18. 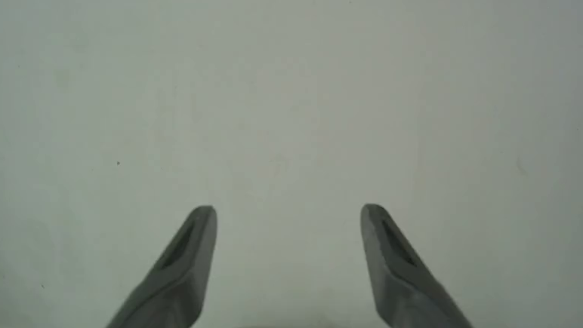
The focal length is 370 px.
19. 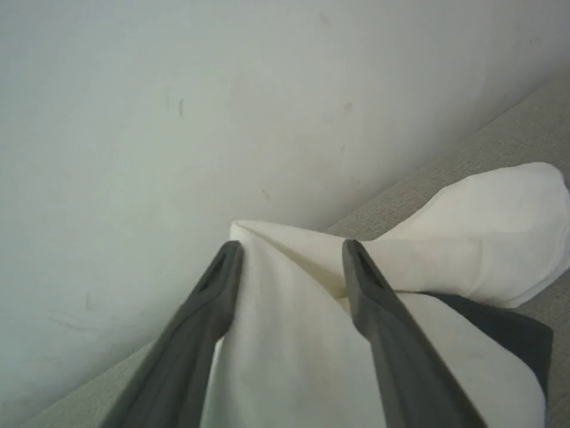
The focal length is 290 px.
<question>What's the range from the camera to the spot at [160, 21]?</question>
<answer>about 20.1 cm</answer>
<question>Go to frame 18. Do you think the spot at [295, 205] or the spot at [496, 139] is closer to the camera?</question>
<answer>the spot at [496, 139]</answer>
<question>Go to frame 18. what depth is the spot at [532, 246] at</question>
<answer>about 49.5 cm</answer>
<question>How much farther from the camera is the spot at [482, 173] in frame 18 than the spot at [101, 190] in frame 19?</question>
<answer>22.3 cm</answer>
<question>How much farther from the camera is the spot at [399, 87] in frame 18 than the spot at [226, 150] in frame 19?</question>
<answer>20.0 cm</answer>
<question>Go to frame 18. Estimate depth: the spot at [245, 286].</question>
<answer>about 67.5 cm</answer>
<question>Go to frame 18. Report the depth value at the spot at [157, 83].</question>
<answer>about 57.5 cm</answer>
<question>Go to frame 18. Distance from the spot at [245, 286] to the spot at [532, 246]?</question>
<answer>about 46.0 cm</answer>
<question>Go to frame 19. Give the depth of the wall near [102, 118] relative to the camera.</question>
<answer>about 22.6 cm</answer>
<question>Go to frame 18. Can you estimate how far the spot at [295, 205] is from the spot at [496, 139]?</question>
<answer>about 29.6 cm</answer>
